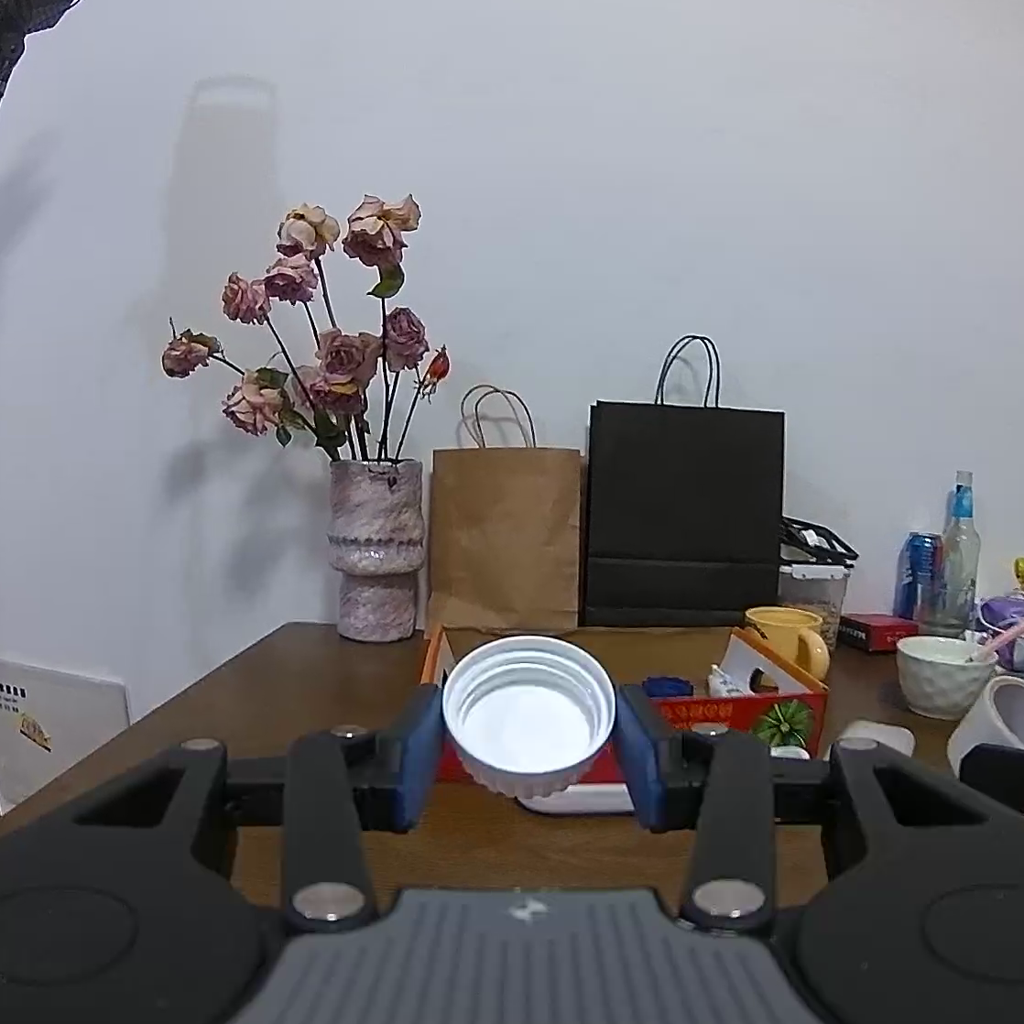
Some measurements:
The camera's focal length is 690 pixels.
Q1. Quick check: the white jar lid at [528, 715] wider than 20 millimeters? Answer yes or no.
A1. yes

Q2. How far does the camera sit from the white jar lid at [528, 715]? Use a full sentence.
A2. Measured from the camera, the white jar lid at [528, 715] is 0.151 meters away.

